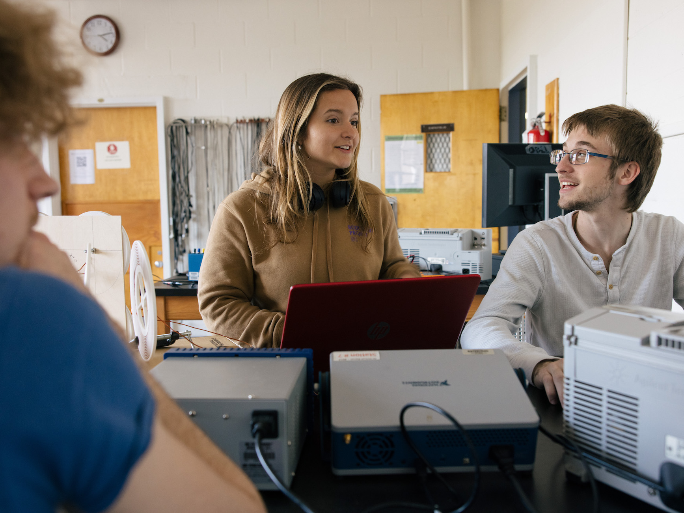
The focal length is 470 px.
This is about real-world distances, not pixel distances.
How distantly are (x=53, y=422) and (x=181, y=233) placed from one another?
413 cm

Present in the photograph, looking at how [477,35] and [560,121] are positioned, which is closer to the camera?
[560,121]

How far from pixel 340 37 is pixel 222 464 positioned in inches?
162

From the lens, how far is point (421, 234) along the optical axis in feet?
8.19

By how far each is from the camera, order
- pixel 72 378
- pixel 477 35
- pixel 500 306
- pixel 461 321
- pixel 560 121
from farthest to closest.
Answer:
pixel 477 35 → pixel 560 121 → pixel 500 306 → pixel 461 321 → pixel 72 378

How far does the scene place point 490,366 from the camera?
0.75 m

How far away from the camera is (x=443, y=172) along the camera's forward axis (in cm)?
392

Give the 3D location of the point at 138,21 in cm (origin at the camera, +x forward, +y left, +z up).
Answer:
(409, 174, 202)

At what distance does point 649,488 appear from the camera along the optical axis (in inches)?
23.6

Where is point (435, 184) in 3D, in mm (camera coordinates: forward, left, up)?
(3935, -787, 604)

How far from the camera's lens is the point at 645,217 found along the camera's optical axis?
56.1 inches

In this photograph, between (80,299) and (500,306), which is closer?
(80,299)

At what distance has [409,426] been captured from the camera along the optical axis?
2.13ft

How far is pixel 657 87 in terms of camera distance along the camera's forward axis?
1.65 m

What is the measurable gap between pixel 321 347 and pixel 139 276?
2.65ft

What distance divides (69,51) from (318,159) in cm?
112

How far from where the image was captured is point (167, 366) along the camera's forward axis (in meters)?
0.77

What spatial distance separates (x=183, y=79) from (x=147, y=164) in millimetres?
808

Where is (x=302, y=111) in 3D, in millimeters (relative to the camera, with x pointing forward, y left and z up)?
(1461, 120, 448)

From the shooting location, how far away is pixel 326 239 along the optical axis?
1.45m

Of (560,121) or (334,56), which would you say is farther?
(334,56)

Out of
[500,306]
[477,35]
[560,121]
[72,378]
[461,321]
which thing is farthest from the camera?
[477,35]

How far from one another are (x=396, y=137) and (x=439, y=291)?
321 centimetres
